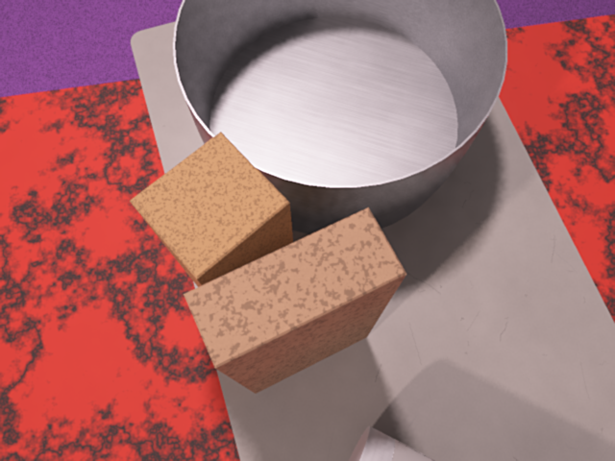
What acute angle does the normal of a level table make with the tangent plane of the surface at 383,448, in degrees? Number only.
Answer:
38
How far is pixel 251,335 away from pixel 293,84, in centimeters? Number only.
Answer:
26.3
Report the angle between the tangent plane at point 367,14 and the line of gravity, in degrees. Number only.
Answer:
7
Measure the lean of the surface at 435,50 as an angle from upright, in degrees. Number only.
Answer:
7
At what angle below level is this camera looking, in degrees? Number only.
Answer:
70
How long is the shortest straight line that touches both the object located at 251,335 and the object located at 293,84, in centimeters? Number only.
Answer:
3.7
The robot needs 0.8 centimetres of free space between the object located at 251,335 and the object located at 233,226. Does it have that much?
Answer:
Nope
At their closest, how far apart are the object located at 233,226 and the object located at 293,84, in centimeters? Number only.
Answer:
1.5
